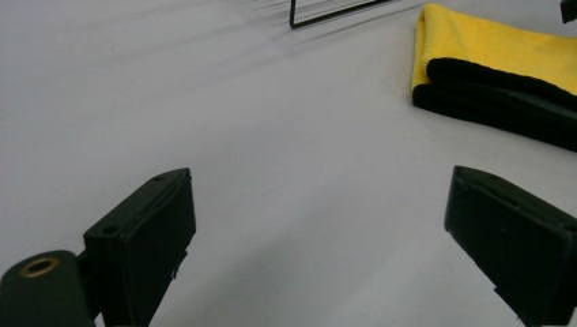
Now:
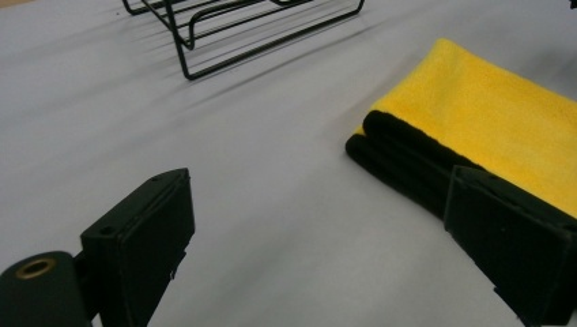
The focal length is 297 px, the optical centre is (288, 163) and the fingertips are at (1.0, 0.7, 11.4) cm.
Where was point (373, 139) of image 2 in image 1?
[439, 82]
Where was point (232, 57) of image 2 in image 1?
[324, 15]
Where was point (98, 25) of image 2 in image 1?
out of view
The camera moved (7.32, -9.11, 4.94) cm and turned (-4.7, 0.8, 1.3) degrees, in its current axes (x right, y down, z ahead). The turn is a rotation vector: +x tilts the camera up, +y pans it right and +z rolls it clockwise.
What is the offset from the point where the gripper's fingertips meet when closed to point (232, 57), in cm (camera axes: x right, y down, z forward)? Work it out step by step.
Same point in image 1: (324, 15)
Lens distortion: small
With the camera's turn undone = (324, 15) rotated by (4.7, -0.8, -1.3) degrees = (318, -17)
Shift in x = 318 - 232 = 86 px
Pixels from centre = 318 - 288 = 30 px
Depth = (focal length * move right - pixels from centre * move ahead) / shift = (297 * 7.32 - 30 * 4.94) / 86 = (2174.04 - 148.2) / 86 = 2025.84 / 86 = 23.6 cm
Right of the camera = (x - centre x) * depth / focal length = (232 - 288) * 23.6 / 297 = -4.4 cm
Down from the camera = (y - centre y) * depth / focal length = (57 - 163) * 23.6 / 297 = -8.4 cm
From the fingertips = (right, down, depth) - fingertips = (-4.4, -8.4, 23.6) - (1.0, 0.7, 11.4) = (-5.4, -9.1, 12.2) cm
Between the fingers? no
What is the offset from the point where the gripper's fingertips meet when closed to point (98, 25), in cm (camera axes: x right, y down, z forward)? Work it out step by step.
Same point in image 1: out of view, so can't triangulate
Depth: about 25.5 cm
Right of the camera: about -16.6 cm
Down from the camera: about -12.1 cm
From the fingertips = (right, down, depth) - fingertips = (-16.6, -12.1, 25.5) - (1.0, 0.7, 11.4) = (-17.6, -12.8, 14.1) cm
Between the fingers? no
